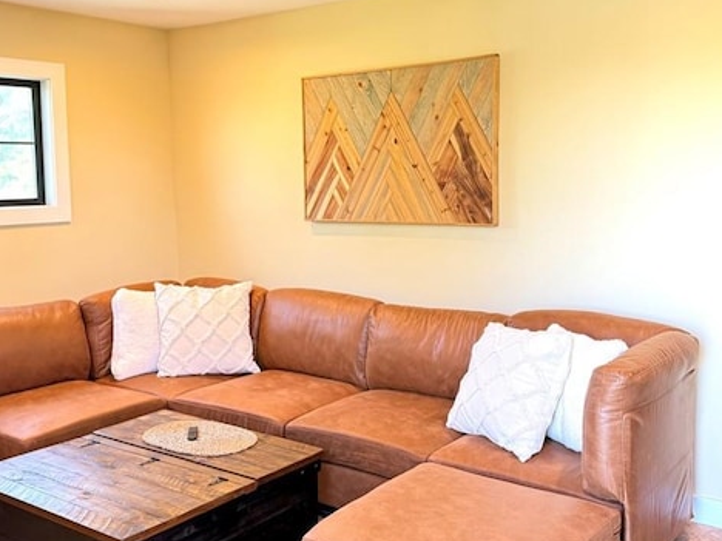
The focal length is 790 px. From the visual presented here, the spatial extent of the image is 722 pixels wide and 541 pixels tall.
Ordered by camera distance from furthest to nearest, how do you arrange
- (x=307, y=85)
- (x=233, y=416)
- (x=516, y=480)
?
(x=307, y=85) > (x=233, y=416) > (x=516, y=480)

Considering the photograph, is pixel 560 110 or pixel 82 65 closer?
pixel 560 110

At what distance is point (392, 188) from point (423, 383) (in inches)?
41.0

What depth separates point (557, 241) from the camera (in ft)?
11.8

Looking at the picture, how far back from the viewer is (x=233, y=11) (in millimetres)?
4457

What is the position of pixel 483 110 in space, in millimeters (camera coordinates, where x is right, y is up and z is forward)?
(574, 750, 3710)

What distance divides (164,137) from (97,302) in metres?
1.37

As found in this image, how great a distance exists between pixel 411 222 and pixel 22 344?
199 centimetres

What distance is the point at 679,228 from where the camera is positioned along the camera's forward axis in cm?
325

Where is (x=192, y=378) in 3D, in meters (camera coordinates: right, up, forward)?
(-0.85, -0.54, 4.00)

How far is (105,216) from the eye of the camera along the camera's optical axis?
478cm

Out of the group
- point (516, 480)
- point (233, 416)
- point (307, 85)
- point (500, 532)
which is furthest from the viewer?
point (307, 85)

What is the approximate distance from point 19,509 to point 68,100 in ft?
8.89

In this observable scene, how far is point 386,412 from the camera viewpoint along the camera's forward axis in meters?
3.35

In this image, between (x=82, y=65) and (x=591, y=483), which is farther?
(x=82, y=65)

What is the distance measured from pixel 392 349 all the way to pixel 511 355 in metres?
0.82

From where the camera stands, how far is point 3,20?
13.8 feet

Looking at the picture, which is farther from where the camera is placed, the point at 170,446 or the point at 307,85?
the point at 307,85

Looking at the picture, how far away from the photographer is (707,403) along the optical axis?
325cm

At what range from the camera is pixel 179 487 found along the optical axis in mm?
2547

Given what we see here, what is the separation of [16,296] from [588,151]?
3.10 meters

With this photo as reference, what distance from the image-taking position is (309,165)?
4407 millimetres

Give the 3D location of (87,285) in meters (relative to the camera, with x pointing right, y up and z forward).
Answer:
(-1.62, -0.09, 4.71)
